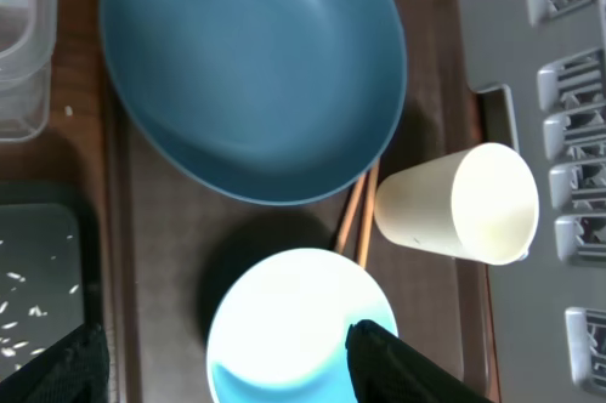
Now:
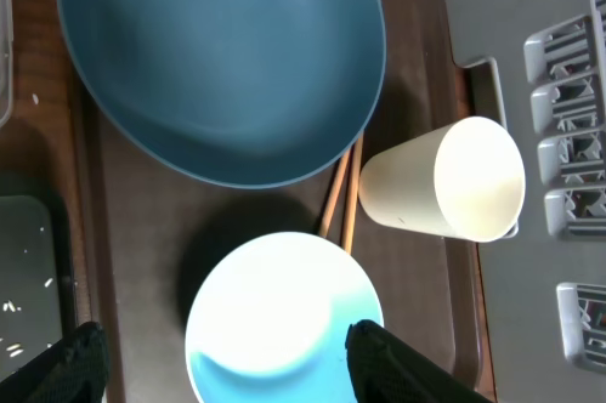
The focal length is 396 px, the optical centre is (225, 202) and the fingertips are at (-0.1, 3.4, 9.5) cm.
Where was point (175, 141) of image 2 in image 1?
[201, 156]
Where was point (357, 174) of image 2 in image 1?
[373, 193]
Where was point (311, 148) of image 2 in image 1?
[330, 167]
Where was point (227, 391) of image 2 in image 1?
out of view
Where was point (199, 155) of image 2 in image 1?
[224, 171]
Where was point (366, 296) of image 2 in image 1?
[381, 313]
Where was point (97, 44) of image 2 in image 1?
[132, 60]
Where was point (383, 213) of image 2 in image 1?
[398, 232]
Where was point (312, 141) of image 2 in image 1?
[332, 160]
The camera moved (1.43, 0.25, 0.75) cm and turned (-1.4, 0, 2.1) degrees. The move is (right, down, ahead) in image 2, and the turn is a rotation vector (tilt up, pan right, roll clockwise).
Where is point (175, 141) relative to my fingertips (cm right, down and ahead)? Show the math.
In image 1: (201, 156)
Lens distortion: small
With the camera's turn undone = (201, 156) rotated by (1.4, 0, -2.1) degrees = (199, 147)
Parallax in x = 199 − 175 = 24 px
Pixels from centre = 199 − 225 = -26 px
Depth = (focal length × move right − pixels from centre × move ahead) ÷ parallax = (396 × 1.43 − (-26) × 0.75) ÷ 24 = (566.28 − (-19.5)) ÷ 24 = 585.78 ÷ 24 = 24.4 cm
Right of the camera = (x − centre x) × depth ÷ focal length = (175 − 225) × 24.4 ÷ 396 = -3.1 cm
Down from the camera = (y − centre y) × depth ÷ focal length = (141 − 202) × 24.4 ÷ 396 = -3.8 cm
From the fingertips = (right, down, depth) − fingertips = (-3.1, -3.8, 24.4) − (-0.1, 3.4, 9.5) = (-3.0, -7.2, 14.9) cm
Between the fingers? no
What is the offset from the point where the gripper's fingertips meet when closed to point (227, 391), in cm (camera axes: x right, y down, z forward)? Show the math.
In image 1: out of view, so can't triangulate
Estimated depth ≈ 24.0 cm
Right of the camera = (x − centre x) × depth ÷ focal length = (227 − 225) × 24.0 ÷ 396 = 0.1 cm
Down from the camera = (y − centre y) × depth ÷ focal length = (391 − 202) × 24.0 ÷ 396 = 11.5 cm
From the fingertips = (right, down, depth) − fingertips = (0.1, 11.5, 24.0) − (-0.1, 3.4, 9.5) = (0.2, 8.1, 14.5) cm
Between the fingers? no
